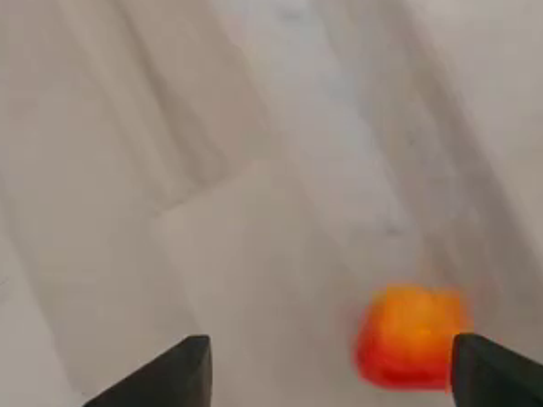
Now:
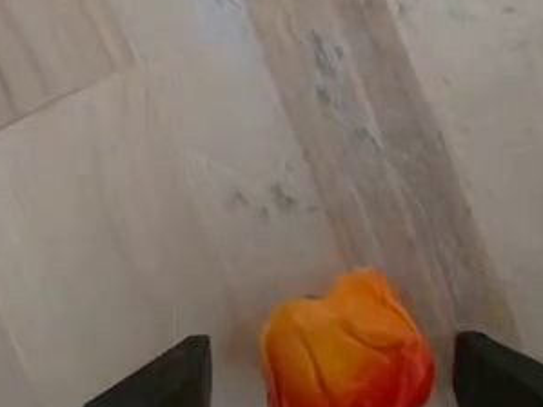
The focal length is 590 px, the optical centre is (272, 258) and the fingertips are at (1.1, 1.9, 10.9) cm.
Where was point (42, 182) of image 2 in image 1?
[222, 226]
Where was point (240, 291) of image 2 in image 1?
[362, 289]
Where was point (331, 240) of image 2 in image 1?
[425, 253]
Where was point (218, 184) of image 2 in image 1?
[344, 222]
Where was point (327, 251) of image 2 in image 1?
[423, 260]
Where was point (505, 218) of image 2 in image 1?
out of view
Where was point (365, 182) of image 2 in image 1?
[447, 213]
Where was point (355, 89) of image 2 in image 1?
[436, 152]
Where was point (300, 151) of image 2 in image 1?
[400, 198]
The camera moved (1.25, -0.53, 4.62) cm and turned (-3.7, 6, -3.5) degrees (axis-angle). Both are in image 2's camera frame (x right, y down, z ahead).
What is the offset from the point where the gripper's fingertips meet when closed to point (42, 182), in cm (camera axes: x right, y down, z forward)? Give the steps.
In image 1: (222, 226)
Lens distortion: small
Corrected for the turn = (222, 226) rotated by (3.7, -6, 3.5) degrees = (162, 182)
Disparity in x = 162 - 42 = 120 px
Pixels from centre = 162 - 272 = -110 px
Depth = (focal length × move right - pixels from centre × move ahead) / disparity = (590 × 1.25 - (-110) × 4.62) / 120 = (737.5 - (-508.2)) / 120 = 1245.7 / 120 = 10.4 cm
Right of the camera = (x - centre x) × depth / focal length = (42 - 272) × 10.4 / 590 = -4.1 cm
Down from the camera = (y - centre y) × depth / focal length = (182 - 258) × 10.4 / 590 = -1.3 cm
From the fingertips = (right, down, depth) - fingertips = (-4.1, -1.3, 10.4) - (1.1, 1.9, 10.9) = (-5.2, -3.2, -0.5) cm
If I closed now, would that point be between the fingertips? no
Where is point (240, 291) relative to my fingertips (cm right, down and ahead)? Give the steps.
In image 1: (362, 289)
Lens distortion: small
Corrected for the turn = (362, 289) rotated by (3.7, -6, 3.5) degrees = (299, 254)
Disparity in x = 299 - 240 = 59 px
Pixels from centre = 299 - 272 = 27 px
Depth = (focal length × move right - pixels from centre × move ahead) / disparity = (590 × 1.25 - 27 × 4.62) / 59 = (737.5 - 124.74) / 59 = 612.76 / 59 = 10.4 cm
Right of the camera = (x - centre x) × depth / focal length = (240 - 272) × 10.4 / 590 = -0.6 cm
Down from the camera = (y - centre y) × depth / focal length = (291 - 258) × 10.4 / 590 = 0.6 cm
From the fingertips = (right, down, depth) - fingertips = (-0.6, 0.6, 10.4) - (1.1, 1.9, 10.9) = (-1.7, -1.3, -0.5) cm
If I closed now, would that point be between the fingertips? maybe
